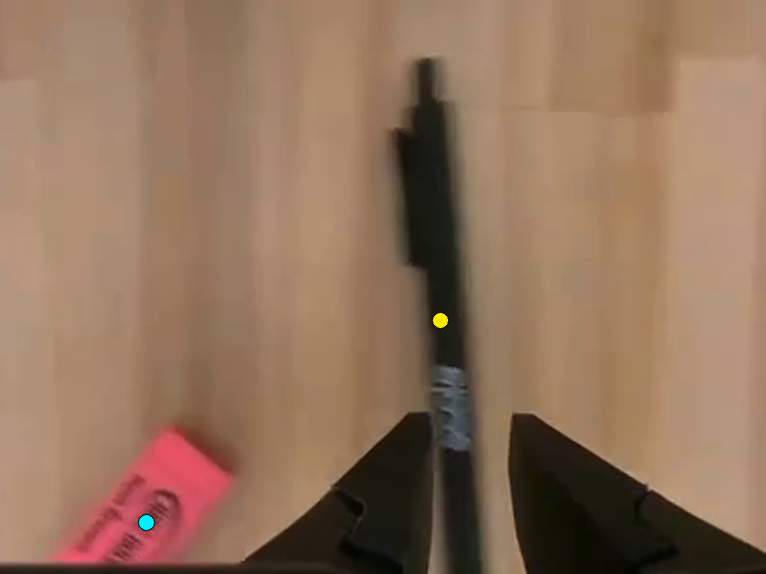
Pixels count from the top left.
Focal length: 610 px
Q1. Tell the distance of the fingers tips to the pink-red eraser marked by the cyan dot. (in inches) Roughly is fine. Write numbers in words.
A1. three inches

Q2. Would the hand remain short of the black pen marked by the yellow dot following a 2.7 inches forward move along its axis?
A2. no

